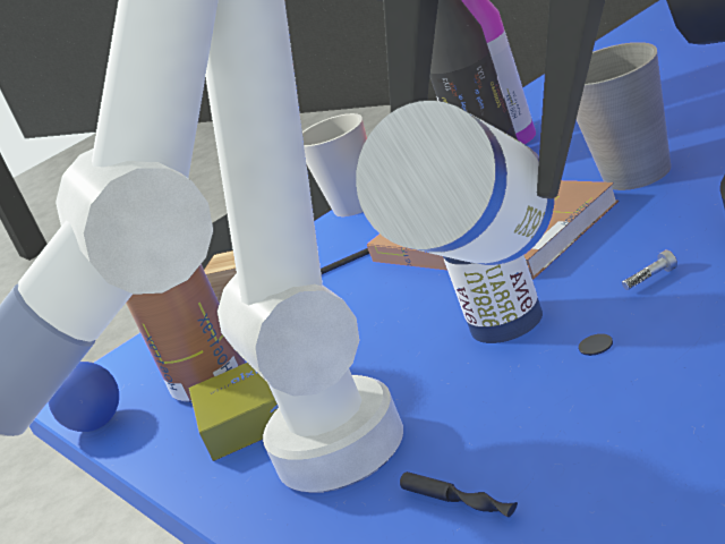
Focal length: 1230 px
**Question:** how much deeper in the frame is the cup at <625, 116> than the coin at <595, 345>
[inches] Number only.
**Answer:** 6.3

**Question:** Which is nearer in depth, the bolt at <653, 269> or the spot at pixel <273, 234>?
**Answer:** spot at pixel <273, 234>

**Question:** How do the spot at pixel <290, 272> and the ball at <85, 398> compare, which is closer to the camera?
**Answer:** spot at pixel <290, 272>

